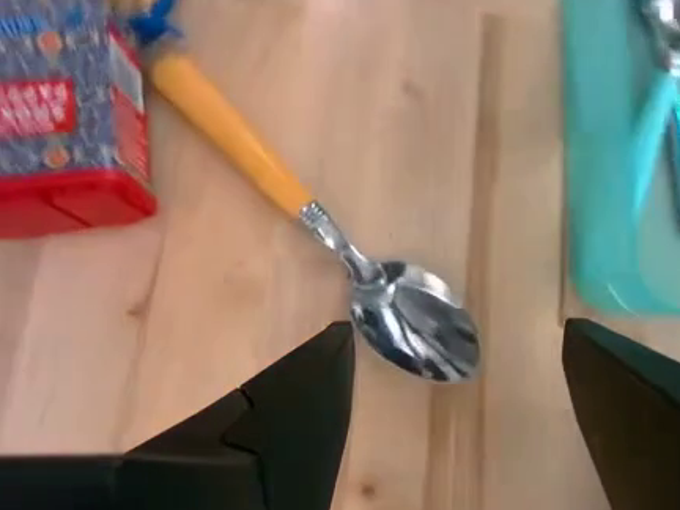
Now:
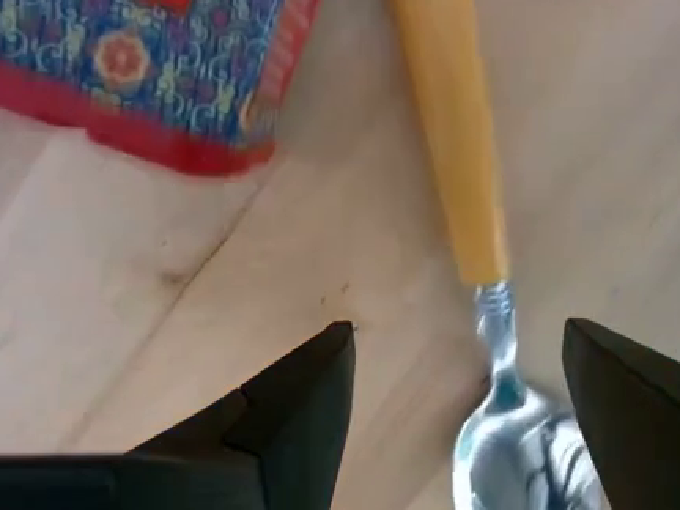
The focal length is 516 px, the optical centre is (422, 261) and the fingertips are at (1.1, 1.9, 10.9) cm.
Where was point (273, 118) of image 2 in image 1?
[139, 170]
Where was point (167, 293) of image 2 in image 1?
[135, 321]
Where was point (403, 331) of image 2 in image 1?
[285, 272]
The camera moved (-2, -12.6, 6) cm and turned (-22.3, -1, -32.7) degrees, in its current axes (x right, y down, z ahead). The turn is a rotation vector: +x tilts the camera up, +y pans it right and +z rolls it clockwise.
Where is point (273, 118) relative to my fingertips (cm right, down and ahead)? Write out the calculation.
Same point in image 1: (139, 170)
Lens distortion: small
With the camera's turn undone = (139, 170) rotated by (22.3, 1, 32.7) degrees = (265, -234)
Shift in y = -234 - 118 = -352 px
Pixels from centre = -234 - 261 = -495 px
Depth = (focal length * move down - pixels from centre * move ahead) / shift = (516 * (-12.6) - (-495) * 6) / (-352) = (-6501.6 - (-2970)) / (-352) = -3531.6 / (-352) = 10.0 cm
Right of the camera = (x - centre x) * depth / focal length = (273 - 422) * 10.0 / 516 = -2.9 cm
Down from the camera = (y - centre y) * depth / focal length = (118 - 261) * 10.0 / 516 = -2.8 cm
From the fingertips = (right, down, depth) - fingertips = (-2.9, -2.8, 10.0) - (1.1, 1.9, 10.9) = (-4.0, -4.7, -0.9) cm
If I closed now, would that point be between the fingertips? no
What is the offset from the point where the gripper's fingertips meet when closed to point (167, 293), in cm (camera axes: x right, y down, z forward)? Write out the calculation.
Same point in image 1: (135, 321)
Lens distortion: small
With the camera's turn undone = (135, 321) rotated by (22.3, 1, 32.7) degrees = (193, -53)
Shift in y = -53 - 293 = -346 px
Pixels from centre = -53 - 261 = -314 px
Depth = (focal length * move down - pixels from centre * move ahead) / shift = (516 * (-12.6) - (-314) * 6) / (-346) = (-6501.6 - (-1884)) / (-346) = -4617.6 / (-346) = 13.3 cm
Right of the camera = (x - centre x) * depth / focal length = (167 - 422) * 13.3 / 516 = -6.6 cm
Down from the camera = (y - centre y) * depth / focal length = (293 - 261) * 13.3 / 516 = 0.8 cm
From the fingertips = (right, down, depth) - fingertips = (-6.6, 0.8, 13.3) - (1.1, 1.9, 10.9) = (-7.7, -1.1, 2.4) cm
If I closed now, would that point be between the fingertips? no
